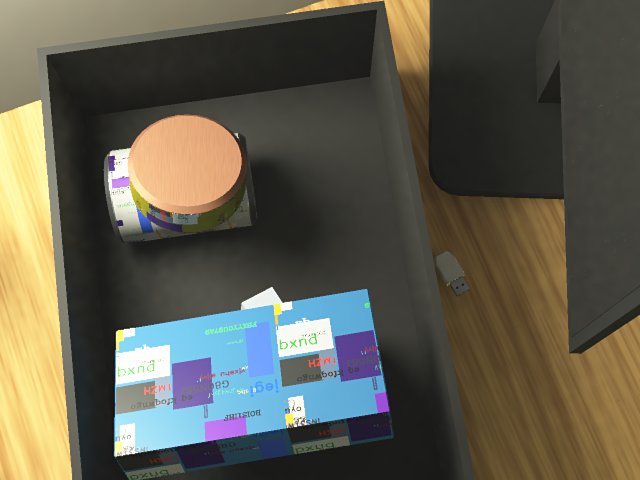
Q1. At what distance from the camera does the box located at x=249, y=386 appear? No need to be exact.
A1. It's about 66 cm away.

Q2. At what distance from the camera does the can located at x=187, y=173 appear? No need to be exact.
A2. It's about 71 cm away.

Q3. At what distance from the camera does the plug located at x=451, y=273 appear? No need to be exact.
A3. It's about 81 cm away.

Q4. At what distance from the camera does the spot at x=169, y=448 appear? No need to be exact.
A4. It's about 64 cm away.

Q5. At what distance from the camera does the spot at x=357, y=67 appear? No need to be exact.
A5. It's about 84 cm away.

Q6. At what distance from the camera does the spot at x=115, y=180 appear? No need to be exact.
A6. It's about 76 cm away.

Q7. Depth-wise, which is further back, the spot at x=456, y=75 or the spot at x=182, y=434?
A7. The spot at x=456, y=75 is farther.

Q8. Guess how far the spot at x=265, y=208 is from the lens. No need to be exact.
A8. Maybe 83 cm.

